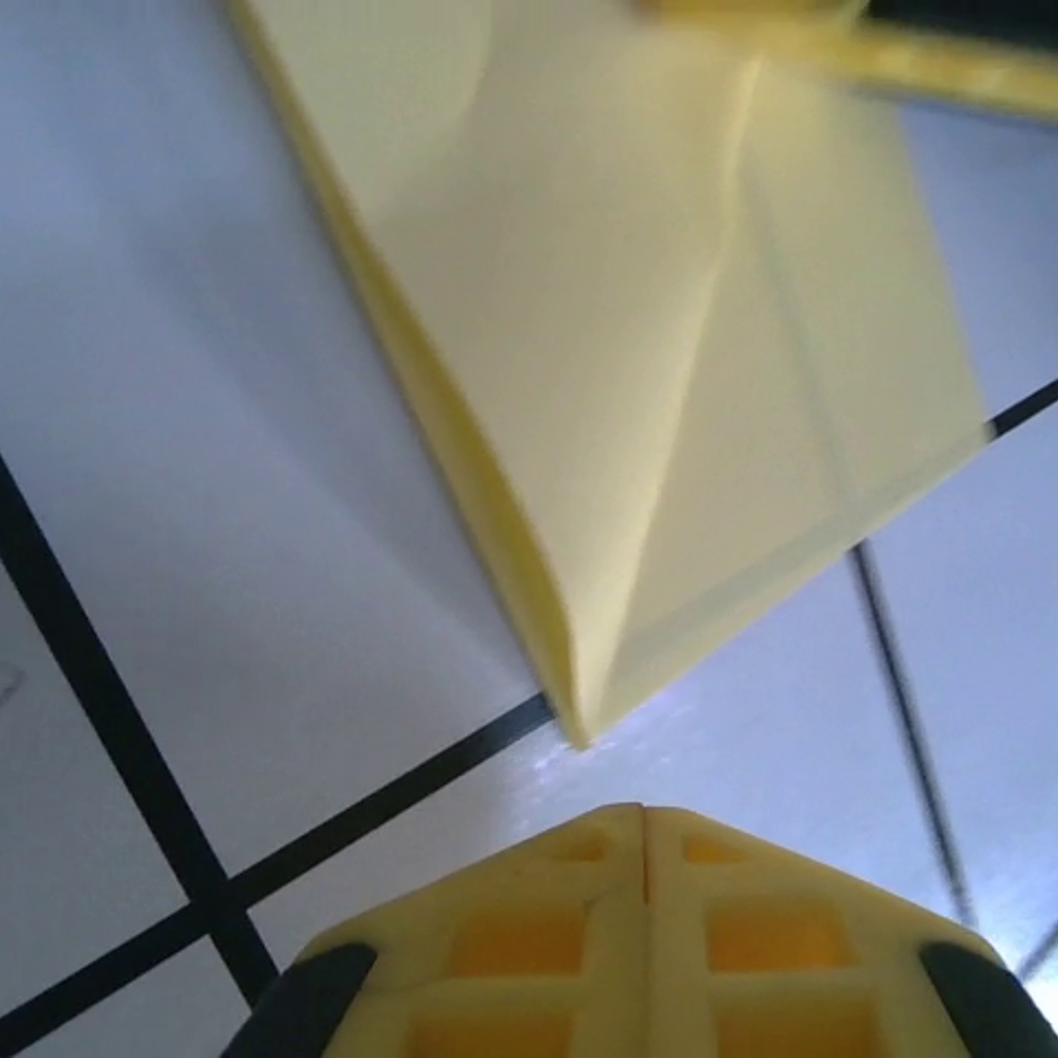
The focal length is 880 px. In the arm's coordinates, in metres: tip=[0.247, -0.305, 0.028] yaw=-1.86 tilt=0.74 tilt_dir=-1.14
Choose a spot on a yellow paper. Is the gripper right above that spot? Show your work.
Yellow paper: at (642, 258)
Spot straight below the gripper: (548, 806)
Gap right in the picture ≈ 0.013 m
Gap up in the picture ≈ 0.070 m
Picture right, in the arm's axes = (cos(yaw), sin(yaw)) = (cos(-1.86), sin(-1.86)) = (-0.285, -0.958)
Picture up, in the arm's axes = (-sin(yaw), cos(yaw)) = (0.958, -0.285)
Move = gap right × picture right + gap up × picture up = 0.013 × (-0.285, -0.958) + 0.070 × (0.958, -0.285) = (0.063, -0.032) m
Target = tip + move = (0.247, -0.305) + (0.063, -0.032) = (0.310, -0.337) m
Length of the move = √(0.063² + (-0.032)²) = 0.071 m
Lined up (within 0.02 m)? 0.071 ≥ 0.02, so no
